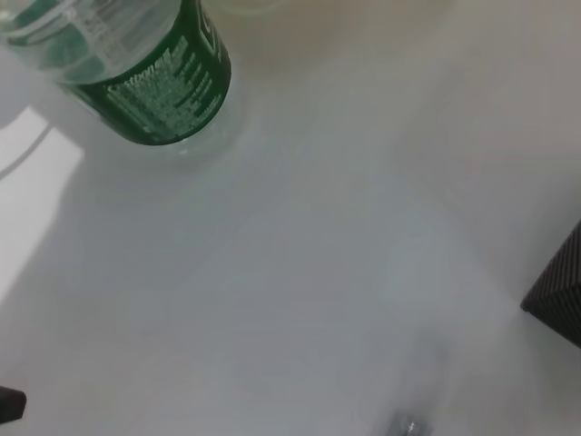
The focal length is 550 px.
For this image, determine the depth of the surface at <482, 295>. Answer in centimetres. ~21.5 centimetres.
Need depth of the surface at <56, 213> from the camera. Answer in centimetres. ~25.7 centimetres.
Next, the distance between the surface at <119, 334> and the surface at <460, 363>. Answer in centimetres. ~14.1 centimetres.
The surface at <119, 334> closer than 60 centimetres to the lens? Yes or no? Yes.
